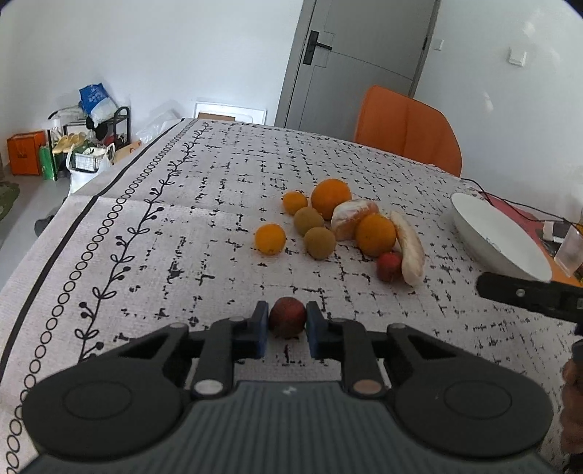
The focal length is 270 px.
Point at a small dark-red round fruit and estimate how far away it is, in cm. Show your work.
Location: (287, 316)
Edge pixels: (287, 296), (287, 339)
Span in the image = 339 - 296 = 43 px
Real span ≈ 2.4 cm
Distance from the camera = focal length × real span / span in the image = 270 × 2.4 / 43 = 15.1 cm
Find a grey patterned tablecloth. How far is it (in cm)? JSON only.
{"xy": [153, 233], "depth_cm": 20.5}
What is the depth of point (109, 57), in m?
1.17
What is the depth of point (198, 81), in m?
1.41
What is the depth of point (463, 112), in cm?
109.7
